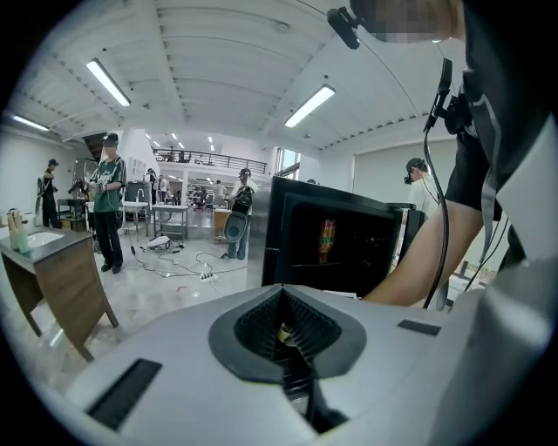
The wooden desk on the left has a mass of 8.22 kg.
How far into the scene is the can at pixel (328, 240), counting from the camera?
about 0.42 m
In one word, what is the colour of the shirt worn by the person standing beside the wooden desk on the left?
Green
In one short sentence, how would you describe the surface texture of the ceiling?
The ceiling is ribbed, with long parallel lines and beams running across it.
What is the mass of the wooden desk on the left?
The wooden desk on the left has a mass of 8.22 kg.
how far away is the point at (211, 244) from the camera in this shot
about 2.59 m
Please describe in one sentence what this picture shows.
The picture is a wide-angle view of a bright, spacious indoor workspace in which several people are standing among tables and cables, with a dark, open-fronted box-like object and a person's arm close to the camera.
